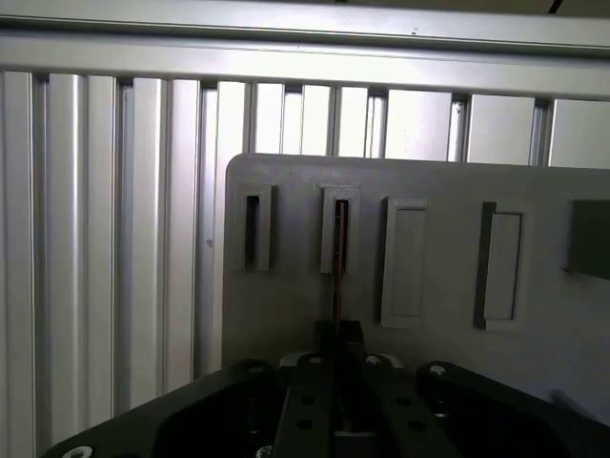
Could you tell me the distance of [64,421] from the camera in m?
0.190

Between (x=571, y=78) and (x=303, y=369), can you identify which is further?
(x=571, y=78)

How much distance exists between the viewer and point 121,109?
0.586 ft

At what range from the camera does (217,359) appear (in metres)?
0.186

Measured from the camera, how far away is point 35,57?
0.174m

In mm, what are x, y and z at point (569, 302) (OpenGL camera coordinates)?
(125, -33, -176)

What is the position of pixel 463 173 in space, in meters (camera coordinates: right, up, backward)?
(0.071, 0.027, -0.170)

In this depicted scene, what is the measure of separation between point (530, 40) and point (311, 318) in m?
0.164

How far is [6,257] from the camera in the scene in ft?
0.599

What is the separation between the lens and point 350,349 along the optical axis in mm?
130

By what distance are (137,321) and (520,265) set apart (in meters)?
0.182

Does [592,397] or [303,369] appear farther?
[592,397]

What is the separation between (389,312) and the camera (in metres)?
0.169

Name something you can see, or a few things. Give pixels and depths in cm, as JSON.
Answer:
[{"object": "tabletop", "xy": [94, 239], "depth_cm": 18.2}, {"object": "ram", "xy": [338, 253], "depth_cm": 15.6}, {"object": "grey fixture", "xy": [429, 180], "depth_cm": 17.0}]

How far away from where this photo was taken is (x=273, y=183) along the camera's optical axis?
0.167 metres

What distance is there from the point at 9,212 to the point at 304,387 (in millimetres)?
173

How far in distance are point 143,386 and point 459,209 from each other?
0.176 meters

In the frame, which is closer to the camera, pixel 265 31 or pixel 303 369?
pixel 303 369
